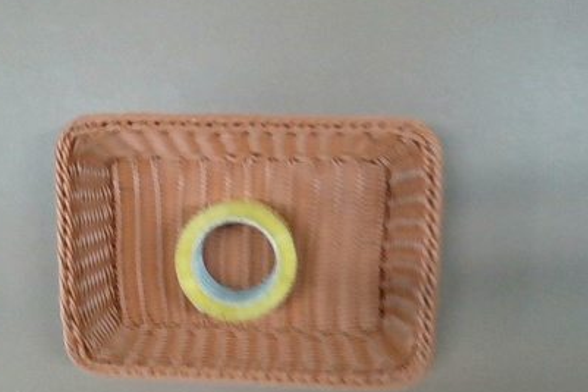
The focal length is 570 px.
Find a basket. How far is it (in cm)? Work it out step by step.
Location: (252, 126)
Opposite edges: (57, 246), (438, 254)
Size in the image = √((438 - 57)² + (254 - 246)²) = 381 px
Physical size ≈ 34.6 cm
Distance from the camera = focal length × physical size / size in the image = 570 × 34.6 / 381 = 51.8 cm
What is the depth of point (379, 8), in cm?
53.5
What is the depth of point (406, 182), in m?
0.528
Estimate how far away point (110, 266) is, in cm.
58.3
